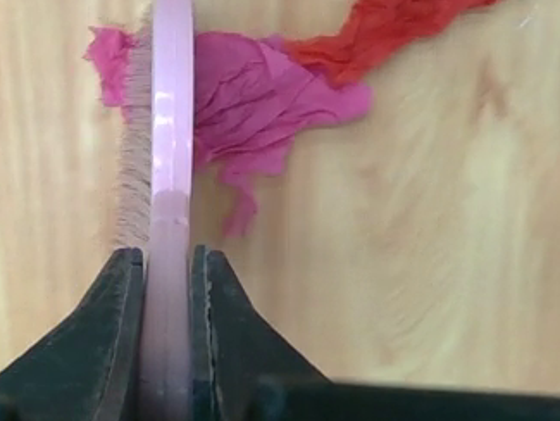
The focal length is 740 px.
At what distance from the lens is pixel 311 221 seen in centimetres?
29.5

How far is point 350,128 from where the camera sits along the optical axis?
0.287 meters

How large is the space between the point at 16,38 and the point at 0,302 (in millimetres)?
108

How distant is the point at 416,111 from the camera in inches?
11.28

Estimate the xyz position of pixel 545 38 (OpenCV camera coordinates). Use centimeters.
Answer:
(9.5, -6.3, 28.3)

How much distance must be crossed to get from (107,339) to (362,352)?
0.740 feet

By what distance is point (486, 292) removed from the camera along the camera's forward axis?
1.007ft

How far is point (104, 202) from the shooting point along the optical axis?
286mm

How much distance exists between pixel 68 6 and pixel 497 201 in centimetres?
17.9

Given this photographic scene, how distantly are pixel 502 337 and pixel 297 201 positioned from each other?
9.9 centimetres

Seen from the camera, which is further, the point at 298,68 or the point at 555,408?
the point at 298,68

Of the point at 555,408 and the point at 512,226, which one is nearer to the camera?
the point at 555,408

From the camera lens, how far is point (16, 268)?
0.291 metres

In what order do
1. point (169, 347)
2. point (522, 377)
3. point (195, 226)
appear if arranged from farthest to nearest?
point (522, 377) → point (195, 226) → point (169, 347)

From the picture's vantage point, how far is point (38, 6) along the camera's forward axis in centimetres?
26.6

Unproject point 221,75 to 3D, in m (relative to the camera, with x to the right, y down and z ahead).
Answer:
(-0.022, -0.050, 0.271)

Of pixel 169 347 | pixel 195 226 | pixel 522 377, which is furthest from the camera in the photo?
pixel 522 377

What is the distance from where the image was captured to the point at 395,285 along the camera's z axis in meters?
0.304

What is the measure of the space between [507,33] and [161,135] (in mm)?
182

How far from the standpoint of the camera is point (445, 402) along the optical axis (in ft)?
0.120

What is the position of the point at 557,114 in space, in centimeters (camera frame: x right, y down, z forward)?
(10.1, -3.6, 29.0)

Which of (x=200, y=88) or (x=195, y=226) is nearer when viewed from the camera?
(x=200, y=88)

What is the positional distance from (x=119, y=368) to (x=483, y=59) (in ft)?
0.747
